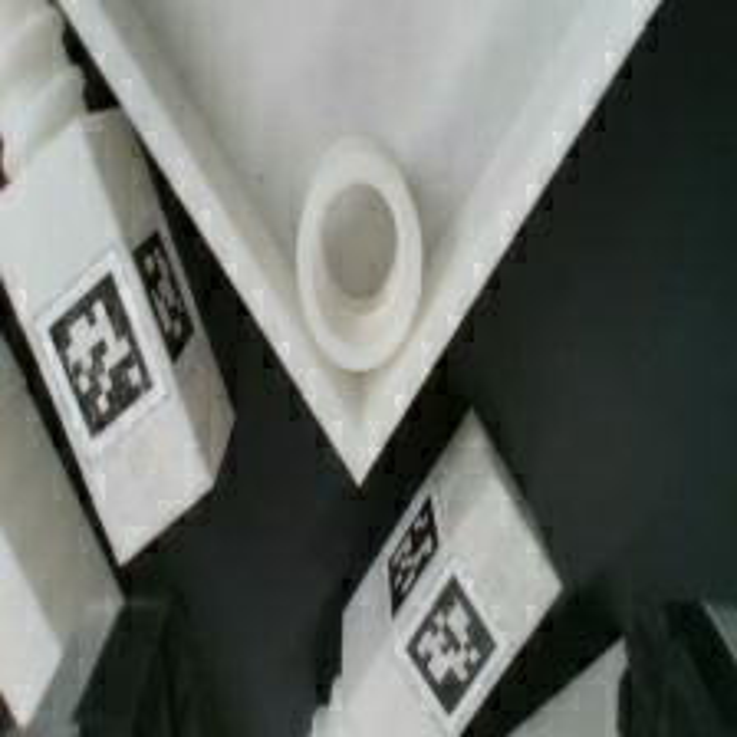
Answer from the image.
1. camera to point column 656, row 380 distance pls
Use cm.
Approximately 17.9 centimeters.
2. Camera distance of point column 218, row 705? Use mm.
Around 195 millimeters.
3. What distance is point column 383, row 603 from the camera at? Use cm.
It's 17.0 centimeters away.
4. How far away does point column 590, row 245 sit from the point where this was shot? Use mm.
170 millimeters or so.
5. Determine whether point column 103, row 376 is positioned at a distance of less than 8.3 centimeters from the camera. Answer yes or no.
no
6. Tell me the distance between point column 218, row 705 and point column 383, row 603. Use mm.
It's about 71 millimeters.
